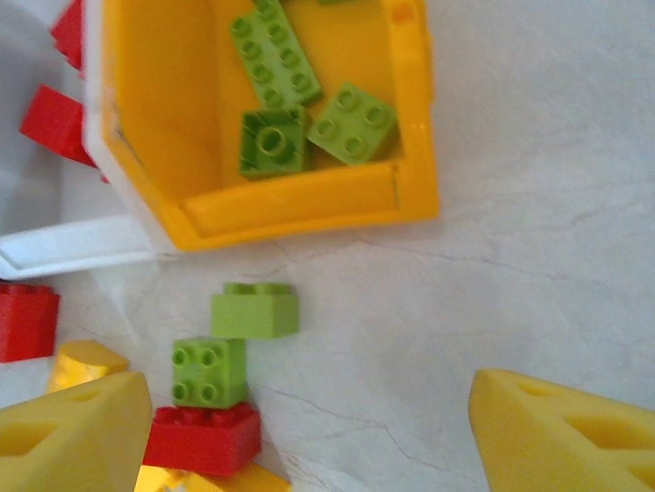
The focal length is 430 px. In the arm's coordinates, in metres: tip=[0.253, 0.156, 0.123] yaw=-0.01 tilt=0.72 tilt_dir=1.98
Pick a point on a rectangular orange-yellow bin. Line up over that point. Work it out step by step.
Rectangular orange-yellow bin: at (177, 94)
Where the gripper would land: (388, 350)
Offset right in the image ~ -0.086 m
Offset up in the image ~ 0.119 m
Image right, in the arm's axes = (cos(yaw), sin(yaw)) = (cos(-0.01), sin(-0.01)) = (1.000, -0.010)
Image up, in the arm's axes = (-sin(yaw), cos(yaw)) = (0.010, 1.000)
Move = offset right * image right + offset up * image up = -0.086 * (1.000, -0.010) + 0.119 * (0.010, 1.000) = (-0.085, 0.120) m
Target = tip + move = (0.253, 0.156) + (-0.085, 0.120) = (0.168, 0.276) m
Length of the move = sqrt((-0.085)**2 + 0.120**2) = 0.147 m
Lined up to begin with (within 0.02 m)? 0.147 >= 0.02, so no
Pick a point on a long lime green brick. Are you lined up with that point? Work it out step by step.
Long lime green brick: at (261, 311)
Where the gripper would land: (388, 350)
Offset right in the image ~ -0.049 m
Offset up in the image ~ 0.019 m
Image right, in the arm's axes = (cos(yaw), sin(yaw)) = (cos(-0.01), sin(-0.01)) = (1.000, -0.010)
Image up, in the arm's axes = (-sin(yaw), cos(yaw)) = (0.010, 1.000)
Move = offset right * image right + offset up * image up = -0.049 * (1.000, -0.010) + 0.019 * (0.010, 1.000) = (-0.049, 0.019) m
Target = tip + move = (0.253, 0.156) + (-0.049, 0.019) = (0.204, 0.175) m
Length of the move = sqrt((-0.049)**2 + 0.019**2) = 0.053 m
Lined up (within 0.02 m)? 0.053 >= 0.02, so no
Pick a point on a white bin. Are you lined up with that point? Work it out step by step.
White bin: at (39, 214)
Where the gripper would land: (388, 350)
Offset right in the image ~ -0.205 m
Offset up in the image ~ 0.077 m
Image right, in the arm's axes = (cos(yaw), sin(yaw)) = (cos(-0.01), sin(-0.01)) = (1.000, -0.010)
Image up, in the arm's axes = (-sin(yaw), cos(yaw)) = (0.010, 1.000)
Move = offset right * image right + offset up * image up = -0.205 * (1.000, -0.010) + 0.077 * (0.010, 1.000) = (-0.204, 0.079) m
Target = tip + move = (0.253, 0.156) + (-0.204, 0.079) = (0.049, 0.235) m
Length of the move = sqrt((-0.204)**2 + 0.079**2) = 0.219 m
Lined up (within 0.02 m)? 0.219 >= 0.02, so no
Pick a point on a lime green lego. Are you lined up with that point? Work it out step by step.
Lime green lego: at (276, 64)
Where the gripper would land: (388, 350)
Offset right in the image ~ -0.047 m
Offset up in the image ~ 0.143 m
Image right, in the arm's axes = (cos(yaw), sin(yaw)) = (cos(-0.01), sin(-0.01)) = (1.000, -0.010)
Image up, in the arm's axes = (-sin(yaw), cos(yaw)) = (0.010, 1.000)
Move = offset right * image right + offset up * image up = -0.047 * (1.000, -0.010) + 0.143 * (0.010, 1.000) = (-0.046, 0.143) m
Target = tip + move = (0.253, 0.156) + (-0.046, 0.143) = (0.207, 0.299) m
Length of the move = sqrt((-0.046)**2 + 0.143**2) = 0.150 m
Lined up (within 0.02 m)? 0.150 >= 0.02, so no
